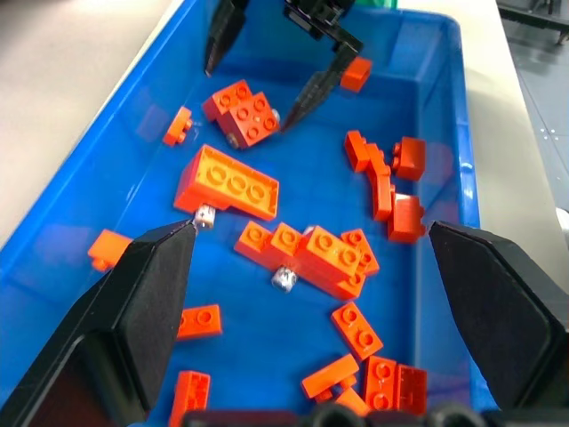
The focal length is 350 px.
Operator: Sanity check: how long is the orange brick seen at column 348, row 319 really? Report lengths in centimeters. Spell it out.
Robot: three centimetres
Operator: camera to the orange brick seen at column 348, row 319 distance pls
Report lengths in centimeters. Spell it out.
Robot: twenty centimetres
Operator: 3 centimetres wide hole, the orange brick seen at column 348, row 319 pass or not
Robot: yes
